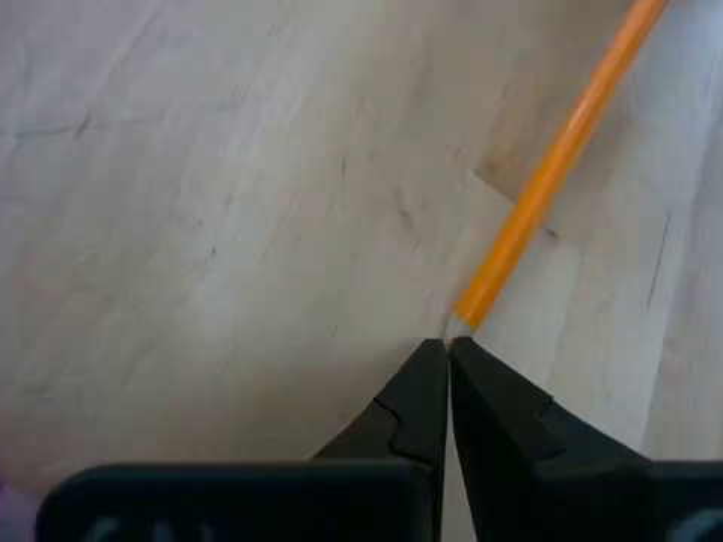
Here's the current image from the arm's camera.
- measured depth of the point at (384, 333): 0.110 m
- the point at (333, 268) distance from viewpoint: 0.106 m
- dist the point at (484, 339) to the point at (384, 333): 0.029 m
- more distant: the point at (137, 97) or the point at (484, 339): the point at (484, 339)
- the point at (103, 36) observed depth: 0.091 m
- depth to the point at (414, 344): 0.113 m
